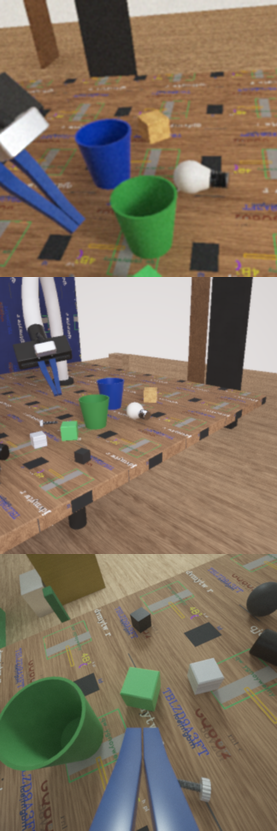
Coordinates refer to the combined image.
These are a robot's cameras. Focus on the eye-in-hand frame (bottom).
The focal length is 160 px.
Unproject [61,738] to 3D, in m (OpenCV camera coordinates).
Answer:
(-0.095, 0.057, 0.203)

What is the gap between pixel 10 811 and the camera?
0.585 feet

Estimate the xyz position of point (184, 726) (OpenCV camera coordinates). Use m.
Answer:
(0.053, 0.039, 0.191)

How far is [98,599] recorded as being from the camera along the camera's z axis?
1577mm

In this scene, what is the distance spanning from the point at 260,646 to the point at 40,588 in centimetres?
176.4

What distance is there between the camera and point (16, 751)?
0.461 ft

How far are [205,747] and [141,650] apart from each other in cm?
16.0

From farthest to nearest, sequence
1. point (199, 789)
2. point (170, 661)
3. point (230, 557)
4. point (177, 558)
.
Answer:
point (177, 558)
point (230, 557)
point (170, 661)
point (199, 789)

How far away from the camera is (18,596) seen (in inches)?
72.12

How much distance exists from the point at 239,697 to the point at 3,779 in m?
0.298

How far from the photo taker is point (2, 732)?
0.139m

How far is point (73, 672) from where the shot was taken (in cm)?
25.3

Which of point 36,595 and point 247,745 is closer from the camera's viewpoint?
point 247,745

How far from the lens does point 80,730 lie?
0.416 feet

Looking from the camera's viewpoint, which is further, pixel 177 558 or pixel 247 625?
pixel 177 558

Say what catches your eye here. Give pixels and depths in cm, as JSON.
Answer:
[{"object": "ball", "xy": [263, 599], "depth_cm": 21.6}, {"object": "bolt", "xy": [198, 787], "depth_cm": 15.2}, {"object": "cube", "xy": [204, 676], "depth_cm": 18.3}, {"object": "block", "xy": [141, 688], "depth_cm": 17.9}, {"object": "cup", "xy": [48, 726], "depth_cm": 18.7}]

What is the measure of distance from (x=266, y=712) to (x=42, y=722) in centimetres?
24.9

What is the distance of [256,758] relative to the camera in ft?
0.542
